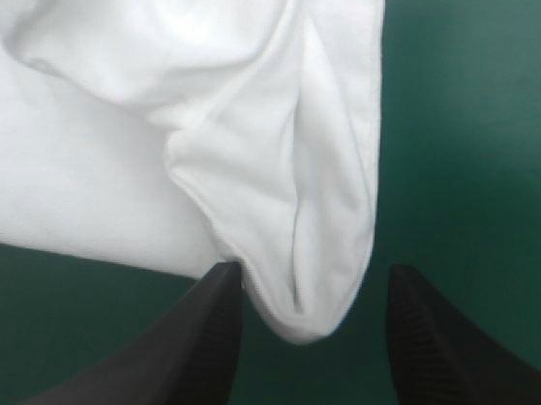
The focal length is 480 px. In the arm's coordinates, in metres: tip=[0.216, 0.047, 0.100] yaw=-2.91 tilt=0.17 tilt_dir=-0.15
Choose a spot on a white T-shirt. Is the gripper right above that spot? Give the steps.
White T-shirt: at (242, 108)
Where the gripper would land: (315, 292)
Offset right in the image ≈ -0.020 m
Offset up in the image ≈ 0.048 m
Image right, in the arm's axes = (cos(yaw), sin(yaw)) = (cos(-2.91), sin(-2.91)) = (-0.973, -0.230)
Image up, in the arm's axes = (-sin(yaw), cos(yaw)) = (0.230, -0.973)
Move = offset right × image right + offset up × image up = -0.020 × (-0.973, -0.230) + 0.048 × (0.230, -0.973) = (0.031, -0.042) m
Target = tip + move = (0.216, 0.047) + (0.031, -0.042) = (0.247, 0.005) m
Distance to move = √(0.031² + (-0.042)²) = 0.052 m
Lined up (within 0.02 m)? 0.052 ≥ 0.02, so no
